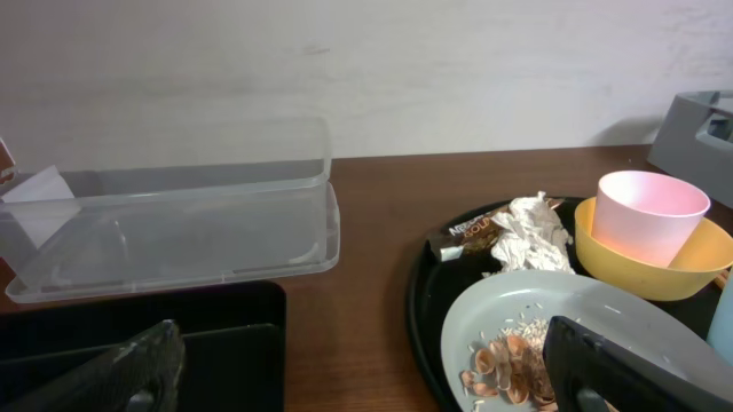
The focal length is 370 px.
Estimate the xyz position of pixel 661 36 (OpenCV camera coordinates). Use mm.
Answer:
(445, -261, 558)

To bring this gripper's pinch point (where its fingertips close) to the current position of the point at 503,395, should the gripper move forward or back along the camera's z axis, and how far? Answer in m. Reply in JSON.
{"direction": "forward", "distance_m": 0.156}

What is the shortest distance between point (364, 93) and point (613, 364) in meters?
0.550

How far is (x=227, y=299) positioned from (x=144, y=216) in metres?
0.113

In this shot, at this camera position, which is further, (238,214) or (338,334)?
(238,214)

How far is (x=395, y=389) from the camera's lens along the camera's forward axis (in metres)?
0.267

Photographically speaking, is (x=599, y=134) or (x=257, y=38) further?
(x=599, y=134)

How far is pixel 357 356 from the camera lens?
0.960 ft

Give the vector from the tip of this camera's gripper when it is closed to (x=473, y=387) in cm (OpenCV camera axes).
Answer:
(7.4, 9.0, 16.0)

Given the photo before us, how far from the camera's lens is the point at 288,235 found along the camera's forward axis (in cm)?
36.9

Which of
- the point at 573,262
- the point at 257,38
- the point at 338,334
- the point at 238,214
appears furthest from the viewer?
the point at 257,38

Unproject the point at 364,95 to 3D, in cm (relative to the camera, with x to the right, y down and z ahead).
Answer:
(-0.6, -17.5, 57.9)

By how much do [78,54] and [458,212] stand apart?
0.578 metres

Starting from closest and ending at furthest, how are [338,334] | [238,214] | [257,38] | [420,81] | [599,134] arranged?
[338,334] < [238,214] < [257,38] < [420,81] < [599,134]

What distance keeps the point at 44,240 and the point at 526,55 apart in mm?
637

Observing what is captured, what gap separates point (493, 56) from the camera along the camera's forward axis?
56.0 cm

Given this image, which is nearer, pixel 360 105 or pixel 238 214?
pixel 238 214

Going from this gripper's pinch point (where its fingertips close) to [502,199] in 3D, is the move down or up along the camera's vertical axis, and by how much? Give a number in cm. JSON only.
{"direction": "up", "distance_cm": 4.4}

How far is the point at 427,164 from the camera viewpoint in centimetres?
60.1

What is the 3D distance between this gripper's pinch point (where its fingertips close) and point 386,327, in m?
0.232

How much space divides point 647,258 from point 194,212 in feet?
1.304

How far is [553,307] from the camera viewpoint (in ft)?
1.046

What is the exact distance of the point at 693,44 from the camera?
1.860 ft

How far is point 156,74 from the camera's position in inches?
21.49

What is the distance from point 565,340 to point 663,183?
33.3 centimetres

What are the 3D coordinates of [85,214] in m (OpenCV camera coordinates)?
(-0.251, 0.006, 0.327)

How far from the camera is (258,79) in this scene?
0.558m
